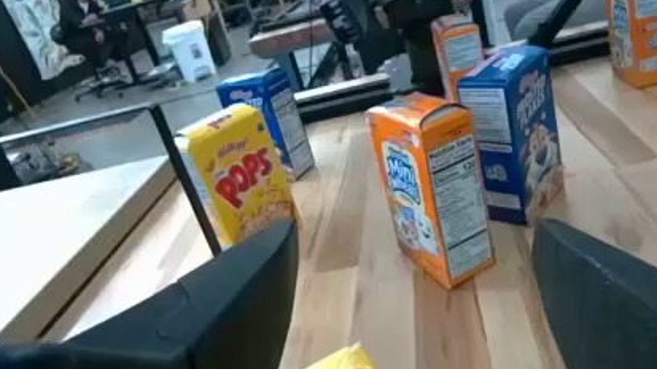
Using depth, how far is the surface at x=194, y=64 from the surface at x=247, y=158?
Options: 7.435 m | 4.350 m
4.350 m
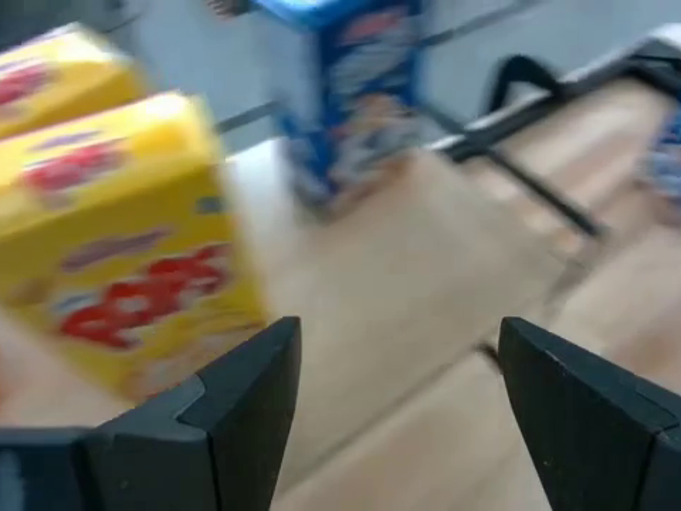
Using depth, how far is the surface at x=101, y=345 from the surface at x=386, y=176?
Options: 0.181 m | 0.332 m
0.181 m
